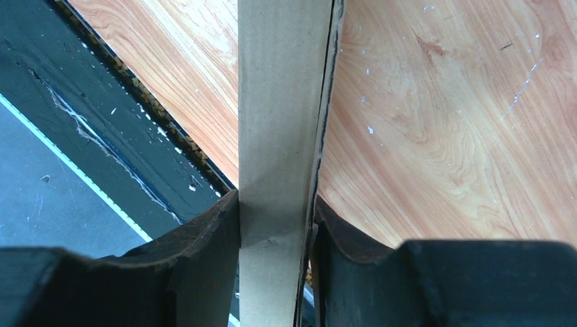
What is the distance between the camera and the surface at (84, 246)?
About 14.8 inches.
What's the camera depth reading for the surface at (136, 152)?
About 11.6 inches.
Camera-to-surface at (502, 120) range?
About 8.4 inches.
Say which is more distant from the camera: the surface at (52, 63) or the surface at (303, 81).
The surface at (52, 63).
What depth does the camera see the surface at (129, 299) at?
About 2.0 inches.
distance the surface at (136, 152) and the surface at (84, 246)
About 7.2 inches.
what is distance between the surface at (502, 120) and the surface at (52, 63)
About 15.1 inches.
